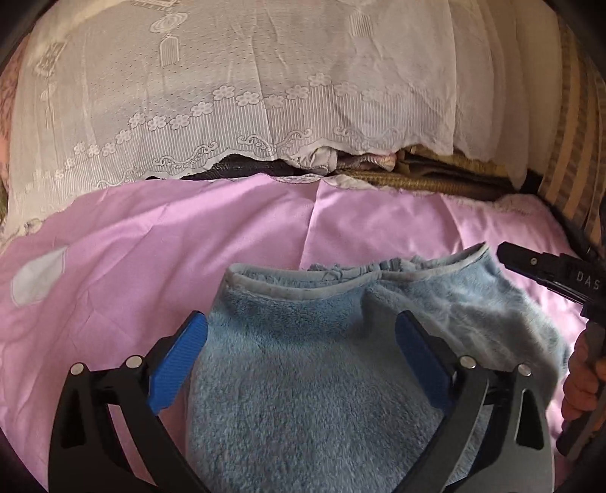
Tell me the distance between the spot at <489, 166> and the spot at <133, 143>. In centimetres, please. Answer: About 101.2cm
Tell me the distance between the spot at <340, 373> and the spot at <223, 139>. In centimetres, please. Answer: About 53.1cm
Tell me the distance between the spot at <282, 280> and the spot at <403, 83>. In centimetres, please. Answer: About 52.1cm
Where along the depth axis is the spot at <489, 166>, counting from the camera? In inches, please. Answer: About 20.2in
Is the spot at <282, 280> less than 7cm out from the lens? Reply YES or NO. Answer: NO
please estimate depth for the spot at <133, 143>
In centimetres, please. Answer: About 43.6cm
